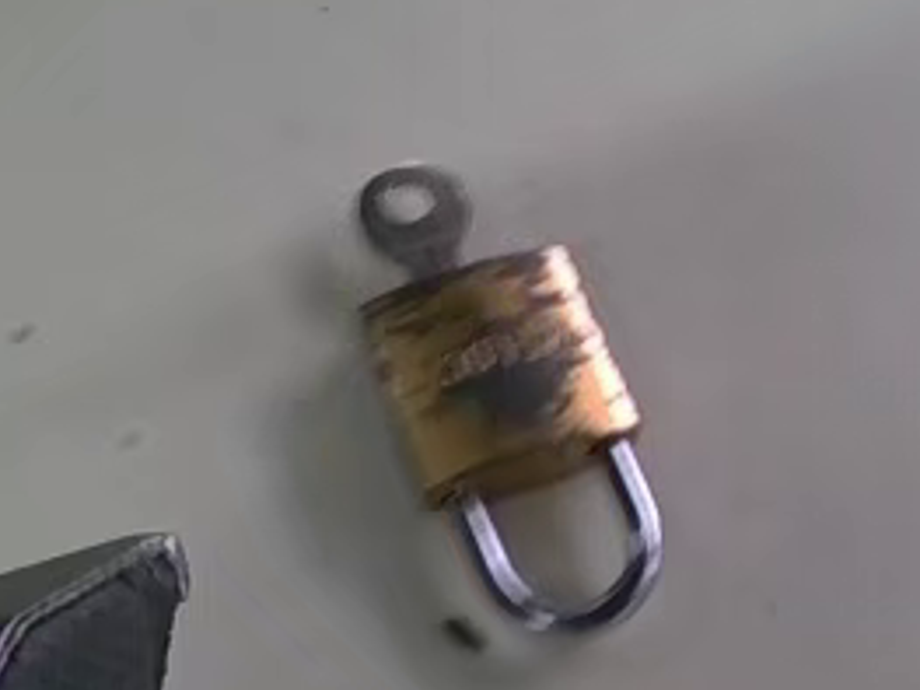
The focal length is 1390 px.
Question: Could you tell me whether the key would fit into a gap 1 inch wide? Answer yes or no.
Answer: Yes

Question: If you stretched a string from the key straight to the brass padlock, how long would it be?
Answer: The distance is about 1.0 inches.

